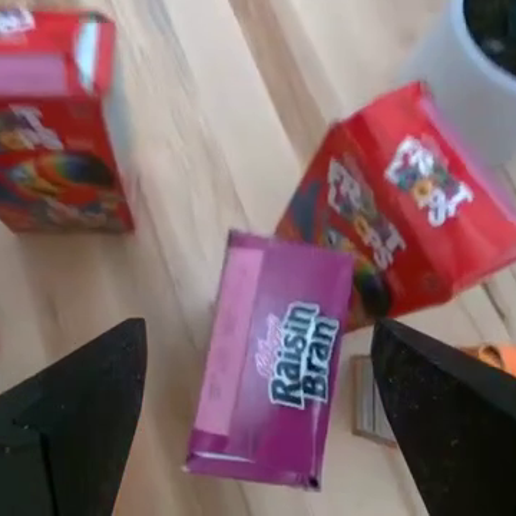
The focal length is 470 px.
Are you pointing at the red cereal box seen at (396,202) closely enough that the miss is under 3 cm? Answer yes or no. no
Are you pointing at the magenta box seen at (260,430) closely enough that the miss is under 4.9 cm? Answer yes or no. yes
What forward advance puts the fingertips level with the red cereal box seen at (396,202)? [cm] 5.5
